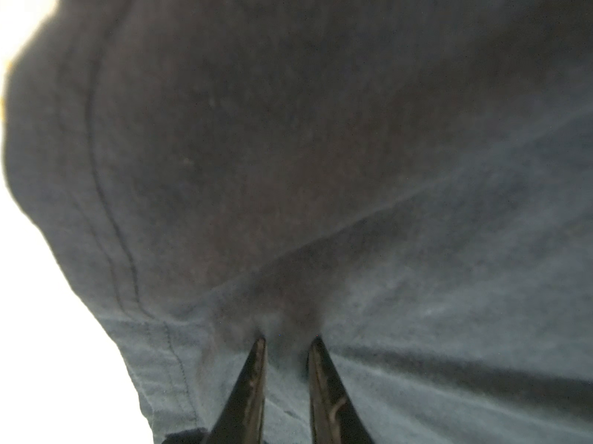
Relative to the camera, the surface at <27, 328> is deeper than the surface at <247, 99> by 6.1cm.
The surface at <264, 347> and the surface at <218, 311> are 2.4cm apart.
In the real scene, the surface at <27, 328> and the surface at <56, 95> are separated by 12.3cm, point to point.
Along the camera's viewing axis, the surface at <482, 345> is 8.3cm out.
Of the surface at <56, 95> and the surface at <264, 347>, the more distant from the viewpoint is the surface at <264, 347>.
The distance between the lens and the surface at <448, 356> is 8.9cm.
